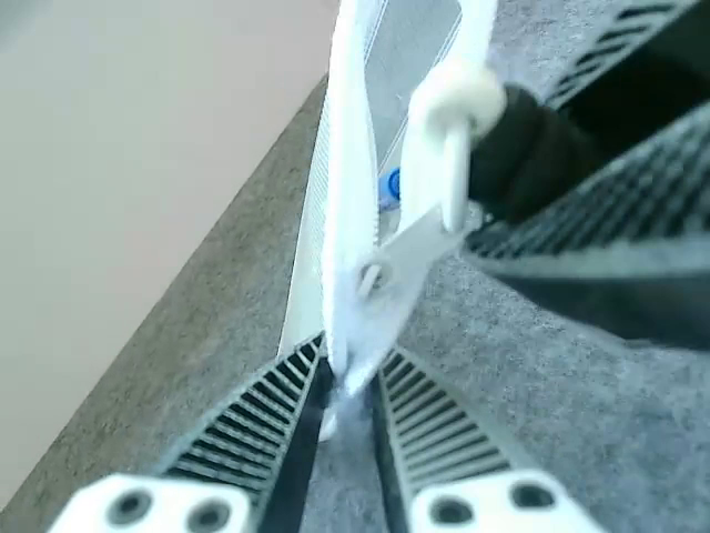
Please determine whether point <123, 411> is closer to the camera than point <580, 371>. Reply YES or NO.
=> NO
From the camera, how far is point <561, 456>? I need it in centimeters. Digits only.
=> 19.7
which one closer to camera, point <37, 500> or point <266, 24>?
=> point <37, 500>
